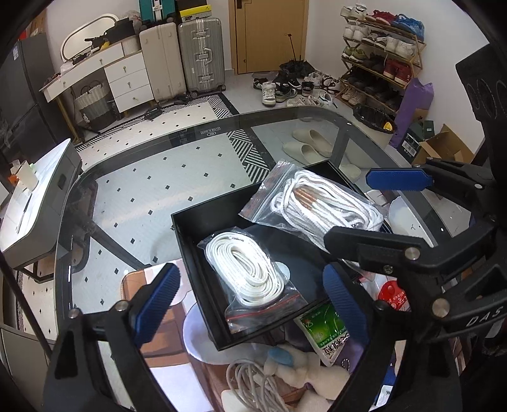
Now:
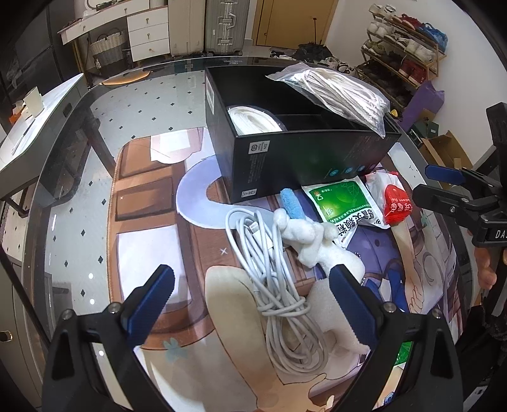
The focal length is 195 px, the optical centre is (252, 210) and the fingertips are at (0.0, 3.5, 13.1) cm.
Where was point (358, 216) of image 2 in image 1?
[345, 337]
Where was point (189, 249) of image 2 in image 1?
[205, 380]
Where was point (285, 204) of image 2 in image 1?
[273, 357]
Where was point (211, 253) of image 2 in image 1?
[223, 382]
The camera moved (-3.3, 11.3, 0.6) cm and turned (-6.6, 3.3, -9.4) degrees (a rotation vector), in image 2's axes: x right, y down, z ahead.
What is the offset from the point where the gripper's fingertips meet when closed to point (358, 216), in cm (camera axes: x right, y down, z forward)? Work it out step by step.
Same point in image 1: (345, 337)
Lens distortion: too large to triangulate
Estimated depth ≈ 15.7 cm
Right of the camera ≈ 9.5 cm
Down from the camera ≈ 0.6 cm
From the fingertips = (right, down, depth) − fingertips = (9.5, 0.6, 15.7) − (0.0, 3.5, 13.1) = (9.5, -2.9, 2.6) cm
Between the fingers? no
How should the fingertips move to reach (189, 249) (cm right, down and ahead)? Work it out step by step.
Same point in image 1: (205, 380)
Lens distortion: too large to triangulate
Estimated depth ≈ 14.3 cm
Right of the camera ≈ -4.8 cm
Down from the camera ≈ 3.0 cm
From the fingertips = (right, down, depth) − fingertips = (-4.8, 3.0, 14.3) − (0.0, 3.5, 13.1) = (-4.8, -0.5, 1.2) cm
Between the fingers? maybe
